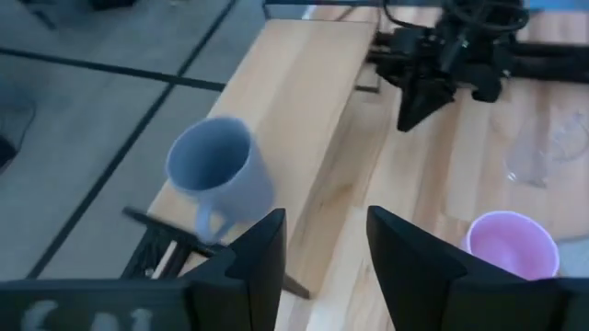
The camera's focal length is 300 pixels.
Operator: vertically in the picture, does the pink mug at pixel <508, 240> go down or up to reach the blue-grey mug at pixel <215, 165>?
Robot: Up
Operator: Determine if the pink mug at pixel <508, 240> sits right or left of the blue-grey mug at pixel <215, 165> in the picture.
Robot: Right
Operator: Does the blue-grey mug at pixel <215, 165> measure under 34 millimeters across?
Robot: No
